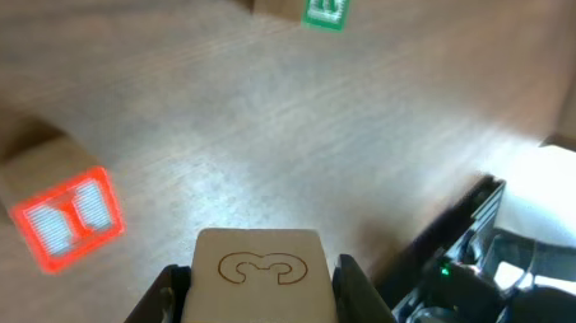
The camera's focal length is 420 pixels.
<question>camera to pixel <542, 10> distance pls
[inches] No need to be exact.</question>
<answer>About 18 inches from the camera.</answer>
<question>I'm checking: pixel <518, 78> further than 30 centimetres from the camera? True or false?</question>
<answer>true</answer>
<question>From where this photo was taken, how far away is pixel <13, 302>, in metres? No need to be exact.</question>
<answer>It's about 0.16 metres away.</answer>
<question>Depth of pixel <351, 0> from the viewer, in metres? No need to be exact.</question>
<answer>Approximately 0.23 metres.</answer>
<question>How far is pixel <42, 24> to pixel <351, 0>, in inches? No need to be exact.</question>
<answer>6 inches or so.</answer>
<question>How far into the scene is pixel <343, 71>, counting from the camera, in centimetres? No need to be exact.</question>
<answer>Pixel <343, 71> sits about 25 centimetres away.</answer>
